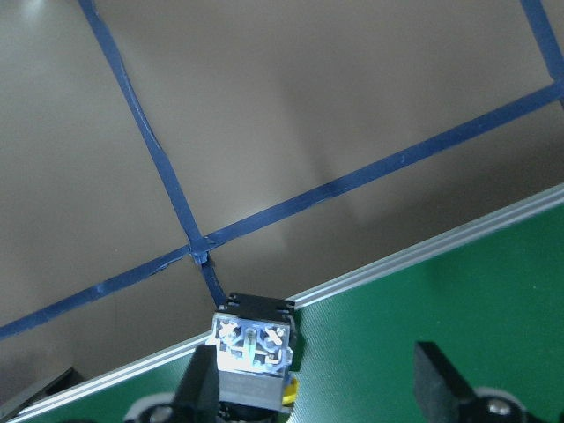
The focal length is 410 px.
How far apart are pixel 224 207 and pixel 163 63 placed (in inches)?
4.02

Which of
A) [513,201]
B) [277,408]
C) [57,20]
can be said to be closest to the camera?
[277,408]

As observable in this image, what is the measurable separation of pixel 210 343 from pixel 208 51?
0.588ft

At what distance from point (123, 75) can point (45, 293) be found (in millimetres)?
165

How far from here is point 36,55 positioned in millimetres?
278

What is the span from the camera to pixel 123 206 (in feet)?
0.920

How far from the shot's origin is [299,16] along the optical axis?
9.97 inches

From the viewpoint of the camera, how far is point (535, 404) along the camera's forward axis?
18.9 centimetres

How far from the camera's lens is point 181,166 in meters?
0.273

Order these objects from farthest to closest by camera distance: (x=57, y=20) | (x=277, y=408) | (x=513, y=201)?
(x=57, y=20), (x=513, y=201), (x=277, y=408)

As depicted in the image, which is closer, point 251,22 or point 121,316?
point 251,22

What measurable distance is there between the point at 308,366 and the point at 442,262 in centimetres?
8.1

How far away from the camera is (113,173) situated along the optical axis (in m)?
0.279

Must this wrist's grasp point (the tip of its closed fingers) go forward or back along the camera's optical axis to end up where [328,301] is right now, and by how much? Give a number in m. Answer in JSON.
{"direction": "forward", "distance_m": 0.037}

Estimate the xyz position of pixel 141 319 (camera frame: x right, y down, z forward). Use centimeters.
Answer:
(-10.0, 7.5, 28.7)

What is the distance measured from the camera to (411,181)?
255mm

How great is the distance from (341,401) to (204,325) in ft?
0.380

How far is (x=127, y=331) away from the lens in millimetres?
289

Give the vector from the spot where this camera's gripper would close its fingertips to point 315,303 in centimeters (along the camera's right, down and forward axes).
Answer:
(0.3, -1.3, 3.8)

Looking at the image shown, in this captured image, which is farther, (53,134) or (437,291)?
(53,134)

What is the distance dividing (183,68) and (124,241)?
0.123 metres

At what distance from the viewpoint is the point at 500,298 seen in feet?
0.613

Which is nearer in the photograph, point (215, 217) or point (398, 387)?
point (398, 387)

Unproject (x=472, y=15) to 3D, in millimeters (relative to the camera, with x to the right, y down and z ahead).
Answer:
(111, -116, 241)

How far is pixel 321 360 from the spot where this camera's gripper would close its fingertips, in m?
0.043

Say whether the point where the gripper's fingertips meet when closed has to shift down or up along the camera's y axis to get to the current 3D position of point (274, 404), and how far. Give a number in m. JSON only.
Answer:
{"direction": "down", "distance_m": 0.030}

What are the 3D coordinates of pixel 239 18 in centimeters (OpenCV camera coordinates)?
(-2.8, -12.1, 25.8)
